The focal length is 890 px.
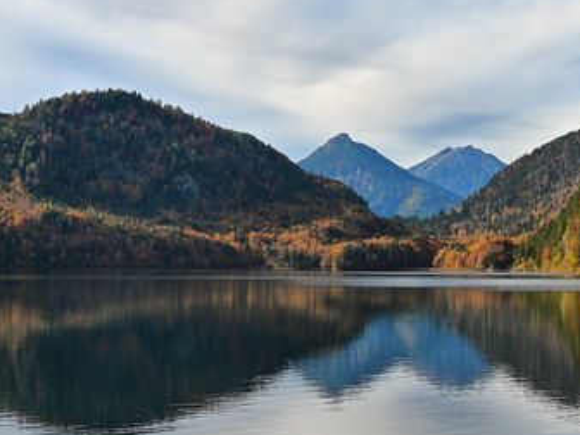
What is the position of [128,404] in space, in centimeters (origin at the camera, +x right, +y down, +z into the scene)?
(-497, 572, 2673)

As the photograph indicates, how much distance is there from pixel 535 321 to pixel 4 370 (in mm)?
37881

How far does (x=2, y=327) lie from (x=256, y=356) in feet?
61.3

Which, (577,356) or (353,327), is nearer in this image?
(577,356)

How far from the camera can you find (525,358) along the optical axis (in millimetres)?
41144

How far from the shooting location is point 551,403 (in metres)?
29.0

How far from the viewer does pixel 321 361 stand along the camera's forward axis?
3916cm

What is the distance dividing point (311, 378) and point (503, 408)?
26.0 feet

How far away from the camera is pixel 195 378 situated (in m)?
33.1

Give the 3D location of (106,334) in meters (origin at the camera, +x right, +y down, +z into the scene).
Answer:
(-10.64, 6.71, 50.21)

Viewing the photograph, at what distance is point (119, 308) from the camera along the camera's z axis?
7404 centimetres

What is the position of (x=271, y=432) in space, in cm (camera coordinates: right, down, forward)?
(-55, 549, 2290)

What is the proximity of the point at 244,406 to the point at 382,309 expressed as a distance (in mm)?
47030

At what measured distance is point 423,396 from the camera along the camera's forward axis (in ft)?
99.0

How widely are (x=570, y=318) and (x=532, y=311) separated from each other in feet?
25.1

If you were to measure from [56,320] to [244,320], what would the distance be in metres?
13.4

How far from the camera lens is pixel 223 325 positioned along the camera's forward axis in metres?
58.4

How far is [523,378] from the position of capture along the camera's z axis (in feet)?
114

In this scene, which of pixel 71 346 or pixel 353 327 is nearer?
pixel 71 346

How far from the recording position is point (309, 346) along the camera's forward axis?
45.7m
